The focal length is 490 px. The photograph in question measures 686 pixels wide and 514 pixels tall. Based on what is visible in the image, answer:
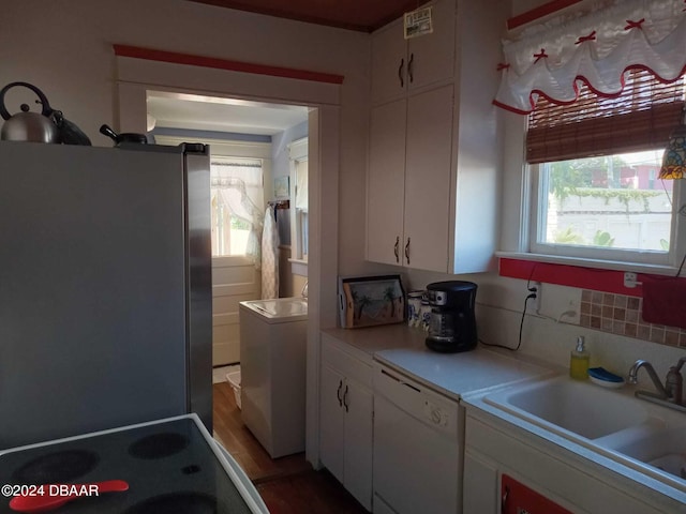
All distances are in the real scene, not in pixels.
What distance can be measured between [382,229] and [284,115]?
5.98ft

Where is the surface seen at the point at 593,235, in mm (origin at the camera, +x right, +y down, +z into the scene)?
(978, -86, 1914)

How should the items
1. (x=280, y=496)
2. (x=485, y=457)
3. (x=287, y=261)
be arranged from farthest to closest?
1. (x=287, y=261)
2. (x=280, y=496)
3. (x=485, y=457)

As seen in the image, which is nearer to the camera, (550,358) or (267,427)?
(550,358)

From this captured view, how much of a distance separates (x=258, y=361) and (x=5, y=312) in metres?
1.87

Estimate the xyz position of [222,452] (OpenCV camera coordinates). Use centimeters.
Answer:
(-29, 47, 118)

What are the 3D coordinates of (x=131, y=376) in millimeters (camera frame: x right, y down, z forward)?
(-605, 342, 1400)

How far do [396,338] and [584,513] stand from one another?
125 cm

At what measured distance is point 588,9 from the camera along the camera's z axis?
1.77m

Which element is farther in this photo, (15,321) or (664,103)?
(664,103)

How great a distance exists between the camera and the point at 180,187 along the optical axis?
1.43 m

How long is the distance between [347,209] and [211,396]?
1414mm

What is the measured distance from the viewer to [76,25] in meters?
2.00

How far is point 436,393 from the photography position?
1750mm

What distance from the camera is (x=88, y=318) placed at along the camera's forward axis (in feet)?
4.38

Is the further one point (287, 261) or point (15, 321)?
point (287, 261)

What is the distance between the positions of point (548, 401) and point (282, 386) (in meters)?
1.58

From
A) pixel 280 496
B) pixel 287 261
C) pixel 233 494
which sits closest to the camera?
pixel 233 494

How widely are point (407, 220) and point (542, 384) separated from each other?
0.97 m

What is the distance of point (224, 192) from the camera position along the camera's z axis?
15.7 ft

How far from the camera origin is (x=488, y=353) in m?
2.13

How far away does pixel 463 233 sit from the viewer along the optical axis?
6.96 feet

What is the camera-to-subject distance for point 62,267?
1.29m
